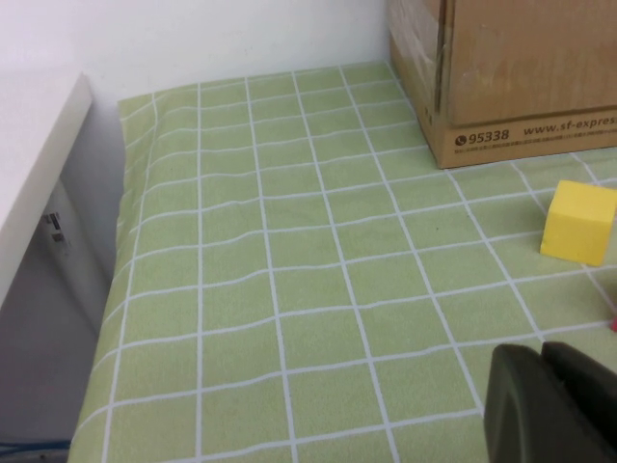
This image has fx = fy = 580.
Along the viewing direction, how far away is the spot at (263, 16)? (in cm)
57.1

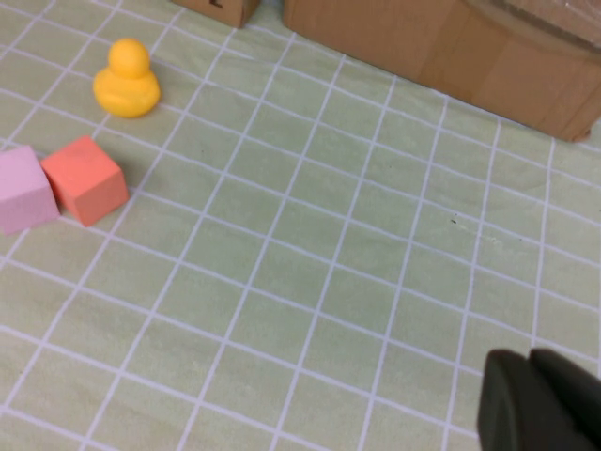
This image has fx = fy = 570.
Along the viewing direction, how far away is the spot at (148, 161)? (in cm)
40.8

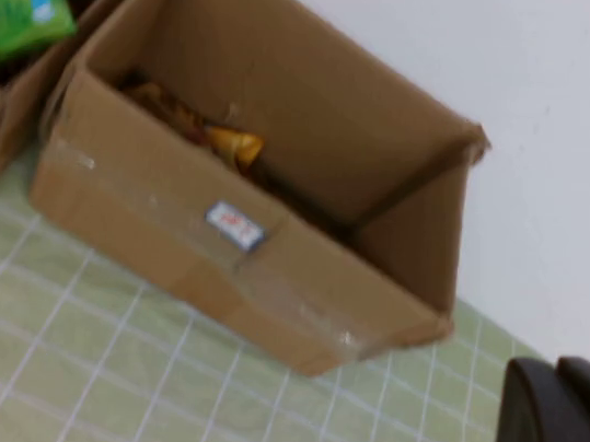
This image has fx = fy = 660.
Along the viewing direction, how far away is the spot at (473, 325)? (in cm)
71.4

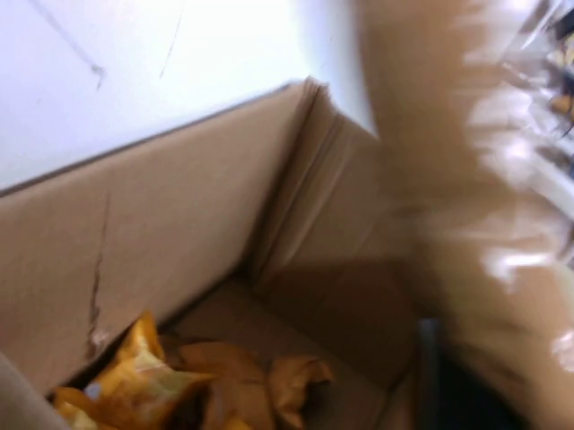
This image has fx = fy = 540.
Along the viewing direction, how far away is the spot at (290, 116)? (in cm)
36.9

